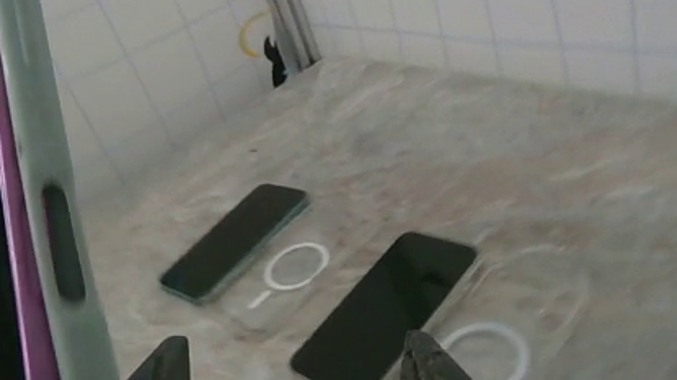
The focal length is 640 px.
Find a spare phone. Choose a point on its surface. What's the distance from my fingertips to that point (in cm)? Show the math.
Where the fingertips would meet: pixel (297, 367), depth ≈ 9.5 cm
Spare phone: pixel (232, 240), depth ≈ 57.0 cm
Ahead = object depth - fingertip depth = 57.0 - 9.5 = 47.5 cm
Right of the fingertips ≈ -4.8 cm
Down from the fingertips ≈ 5.9 cm
Distance = √(ahead² + right² + down²) = √(47.5² + (-4.8)² + 5.9²) = 48.1 cm
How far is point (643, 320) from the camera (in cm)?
36.5
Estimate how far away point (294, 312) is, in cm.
47.4
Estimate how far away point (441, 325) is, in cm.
41.4
